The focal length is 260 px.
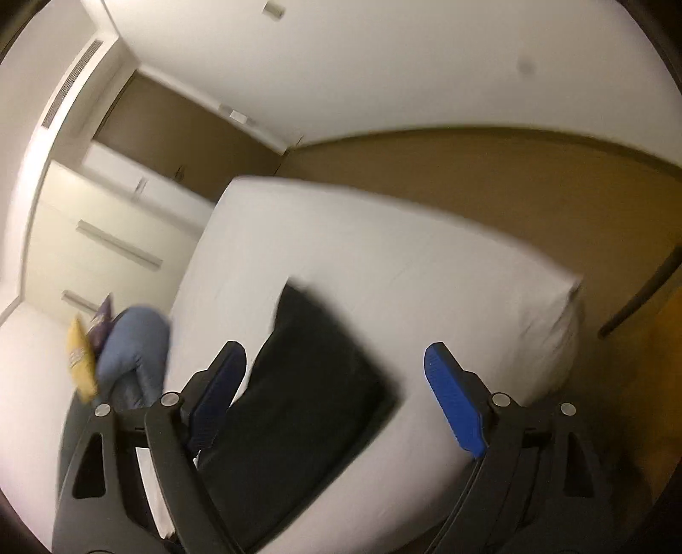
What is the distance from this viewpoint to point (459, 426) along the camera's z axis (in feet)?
0.238

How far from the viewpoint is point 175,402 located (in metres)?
0.063

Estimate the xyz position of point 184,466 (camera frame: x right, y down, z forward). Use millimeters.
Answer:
(-36, 43, 42)

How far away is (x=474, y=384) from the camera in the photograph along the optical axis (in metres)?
0.078

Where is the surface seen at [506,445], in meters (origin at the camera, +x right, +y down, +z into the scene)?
(0.045, 0.044, 0.050)

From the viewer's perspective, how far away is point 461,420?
7.2 centimetres

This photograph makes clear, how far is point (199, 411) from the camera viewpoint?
2.56 inches

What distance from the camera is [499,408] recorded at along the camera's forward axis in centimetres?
6.5

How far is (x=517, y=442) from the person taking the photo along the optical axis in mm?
50

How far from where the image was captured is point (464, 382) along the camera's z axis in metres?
0.080

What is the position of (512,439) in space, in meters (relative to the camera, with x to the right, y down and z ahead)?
(0.048, 0.043, 0.051)

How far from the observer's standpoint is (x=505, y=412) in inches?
2.47
